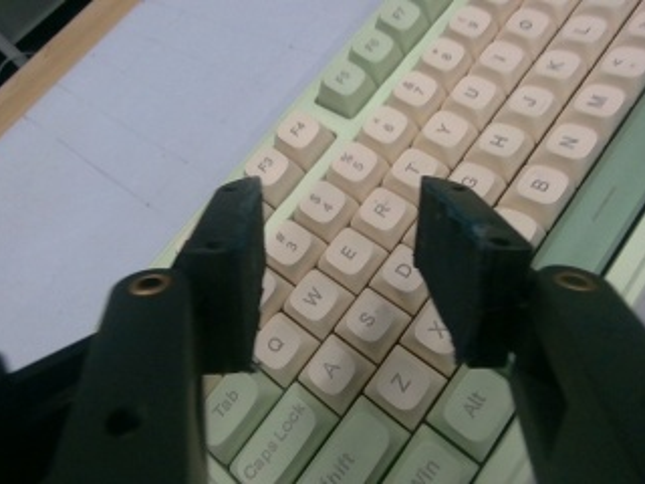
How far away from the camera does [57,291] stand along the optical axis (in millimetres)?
208

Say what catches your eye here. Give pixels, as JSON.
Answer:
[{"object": "keyboard", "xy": [496, 130]}]

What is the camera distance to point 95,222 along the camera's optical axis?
0.249m

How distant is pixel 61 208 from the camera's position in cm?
25.5

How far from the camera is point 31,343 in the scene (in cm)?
18.6

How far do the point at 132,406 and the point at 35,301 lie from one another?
0.186m

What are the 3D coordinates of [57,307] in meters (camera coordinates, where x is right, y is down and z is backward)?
(-0.124, 0.031, -0.202)

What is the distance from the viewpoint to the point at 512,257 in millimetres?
80

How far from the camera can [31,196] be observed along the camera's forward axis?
0.260 m

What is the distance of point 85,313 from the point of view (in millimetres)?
202

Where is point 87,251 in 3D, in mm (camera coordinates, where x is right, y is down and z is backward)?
(-125, 5, -231)

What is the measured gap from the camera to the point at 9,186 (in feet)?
0.864
